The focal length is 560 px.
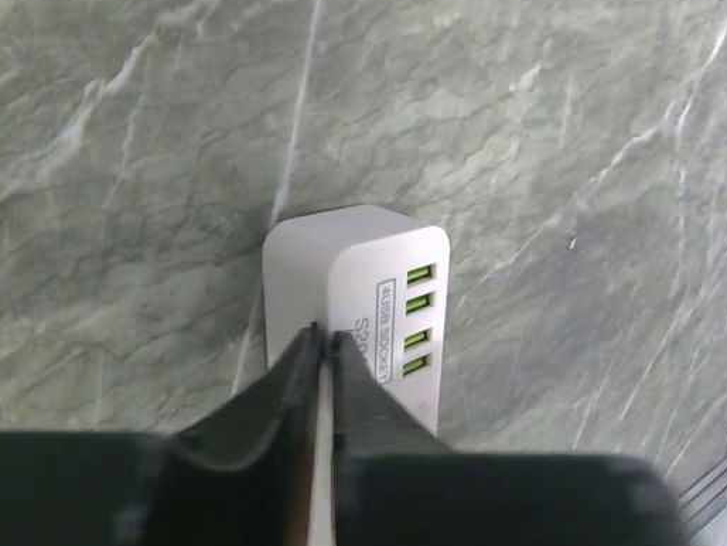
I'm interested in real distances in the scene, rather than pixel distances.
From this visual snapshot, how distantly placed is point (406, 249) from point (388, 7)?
0.075 metres

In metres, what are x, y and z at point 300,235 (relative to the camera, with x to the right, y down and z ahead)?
(-0.018, -0.011, 0.157)

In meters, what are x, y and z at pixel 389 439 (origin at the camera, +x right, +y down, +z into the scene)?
(0.004, 0.023, 0.078)

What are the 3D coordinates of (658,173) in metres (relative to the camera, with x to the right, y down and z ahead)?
(0.151, -0.051, 0.286)

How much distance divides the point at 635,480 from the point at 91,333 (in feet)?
0.477

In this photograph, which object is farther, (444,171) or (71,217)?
(444,171)

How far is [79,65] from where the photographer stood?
0.127 meters

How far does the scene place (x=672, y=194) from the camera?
0.988 feet

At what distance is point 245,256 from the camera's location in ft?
0.547

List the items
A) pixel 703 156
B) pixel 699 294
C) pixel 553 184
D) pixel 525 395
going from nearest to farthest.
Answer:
pixel 553 184, pixel 525 395, pixel 703 156, pixel 699 294

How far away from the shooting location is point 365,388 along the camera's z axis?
3.97 inches

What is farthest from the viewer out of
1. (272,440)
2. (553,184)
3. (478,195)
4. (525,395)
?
(525,395)

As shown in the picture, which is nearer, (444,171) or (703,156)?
(444,171)

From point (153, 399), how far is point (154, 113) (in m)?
0.083

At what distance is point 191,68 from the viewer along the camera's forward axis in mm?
141

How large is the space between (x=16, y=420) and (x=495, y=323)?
18.4 cm

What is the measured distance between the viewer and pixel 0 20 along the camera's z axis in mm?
116

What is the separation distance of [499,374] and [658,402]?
0.608 feet

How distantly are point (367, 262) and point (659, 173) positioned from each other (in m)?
0.209

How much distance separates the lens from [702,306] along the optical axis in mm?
370

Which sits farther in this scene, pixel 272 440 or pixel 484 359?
pixel 484 359

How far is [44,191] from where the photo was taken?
130mm

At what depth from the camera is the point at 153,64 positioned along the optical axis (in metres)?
0.136
